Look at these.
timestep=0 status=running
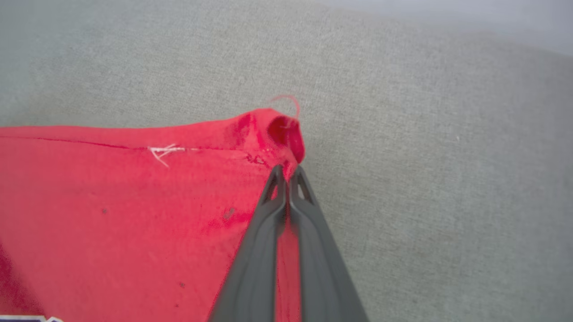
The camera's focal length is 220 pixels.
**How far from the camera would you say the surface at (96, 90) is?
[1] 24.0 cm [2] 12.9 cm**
[1]

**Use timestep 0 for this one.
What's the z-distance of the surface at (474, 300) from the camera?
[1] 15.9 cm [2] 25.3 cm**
[1]

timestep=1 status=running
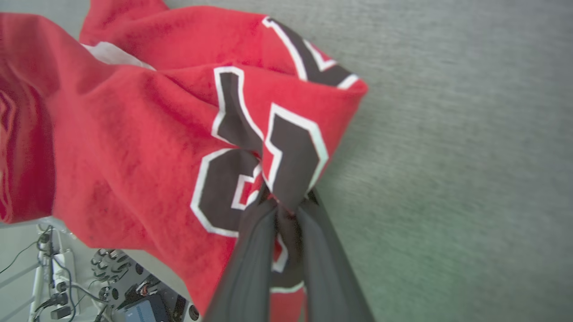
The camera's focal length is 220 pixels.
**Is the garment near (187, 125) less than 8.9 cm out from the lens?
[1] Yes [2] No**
[2]

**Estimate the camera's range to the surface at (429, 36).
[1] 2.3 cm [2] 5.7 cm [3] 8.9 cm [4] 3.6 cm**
[3]

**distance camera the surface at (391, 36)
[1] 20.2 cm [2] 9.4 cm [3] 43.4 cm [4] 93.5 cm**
[2]

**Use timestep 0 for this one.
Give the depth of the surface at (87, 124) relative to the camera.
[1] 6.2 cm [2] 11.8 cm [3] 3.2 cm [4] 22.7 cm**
[4]

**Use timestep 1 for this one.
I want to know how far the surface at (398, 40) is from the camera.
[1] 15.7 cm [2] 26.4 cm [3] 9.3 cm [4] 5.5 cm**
[3]

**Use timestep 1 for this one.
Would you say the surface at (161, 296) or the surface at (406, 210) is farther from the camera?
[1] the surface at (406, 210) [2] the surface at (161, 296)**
[2]

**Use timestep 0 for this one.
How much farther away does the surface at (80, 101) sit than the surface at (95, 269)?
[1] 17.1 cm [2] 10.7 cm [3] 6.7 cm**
[3]

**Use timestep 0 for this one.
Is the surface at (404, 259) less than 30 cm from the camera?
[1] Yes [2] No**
[1]

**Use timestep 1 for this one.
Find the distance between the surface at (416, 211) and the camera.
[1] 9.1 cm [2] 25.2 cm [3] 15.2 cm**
[1]

